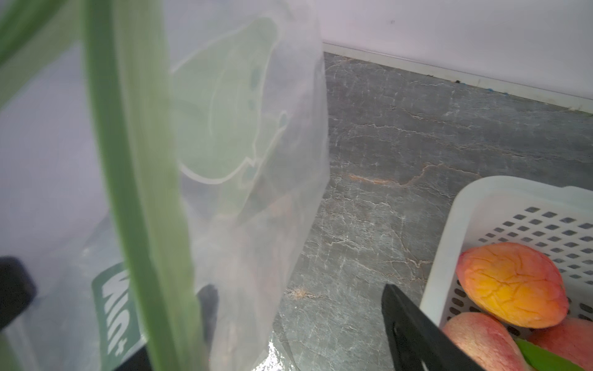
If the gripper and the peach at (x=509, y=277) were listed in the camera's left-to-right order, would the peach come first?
no

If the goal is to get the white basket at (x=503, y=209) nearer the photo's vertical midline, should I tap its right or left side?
right

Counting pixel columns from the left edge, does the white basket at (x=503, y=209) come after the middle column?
yes

